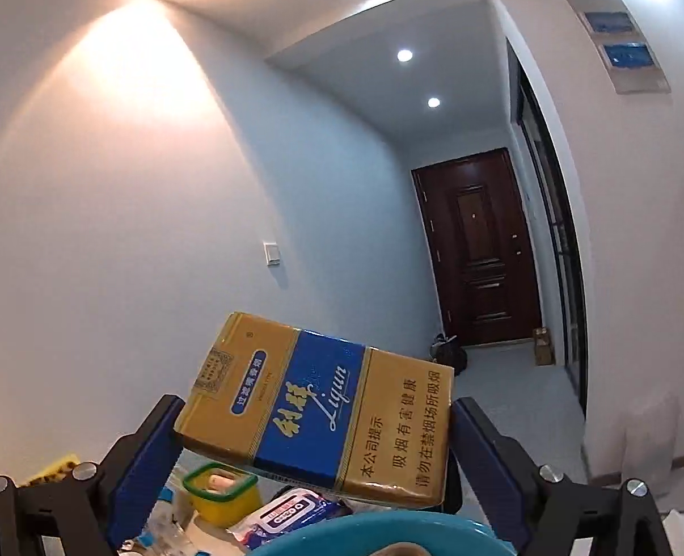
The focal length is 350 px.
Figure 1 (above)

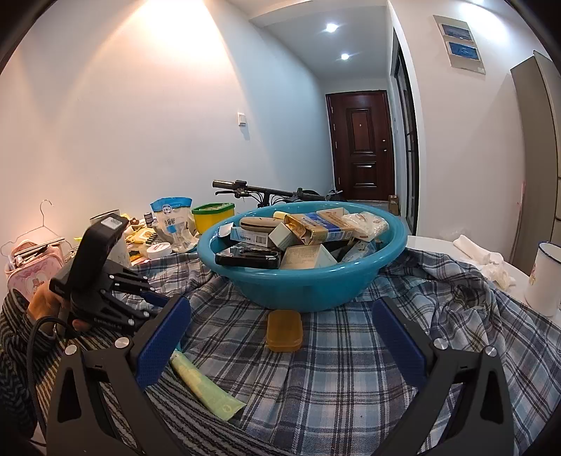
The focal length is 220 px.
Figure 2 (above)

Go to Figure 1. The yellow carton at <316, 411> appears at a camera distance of 10 cm.
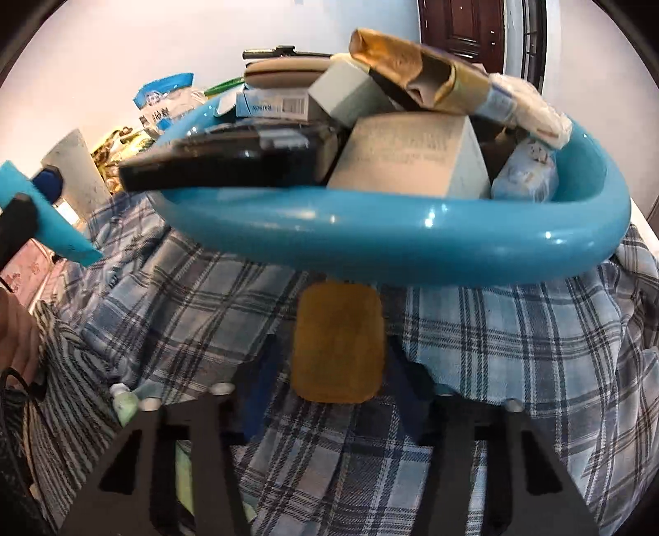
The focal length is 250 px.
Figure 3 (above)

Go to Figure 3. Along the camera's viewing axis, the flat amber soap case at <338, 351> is 11 cm out.
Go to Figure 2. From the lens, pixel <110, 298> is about 18 cm away.
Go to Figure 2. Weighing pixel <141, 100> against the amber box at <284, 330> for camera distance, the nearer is the amber box at <284, 330>.
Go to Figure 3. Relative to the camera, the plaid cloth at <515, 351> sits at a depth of 11 cm.
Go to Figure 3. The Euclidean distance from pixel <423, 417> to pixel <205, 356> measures 13 cm.
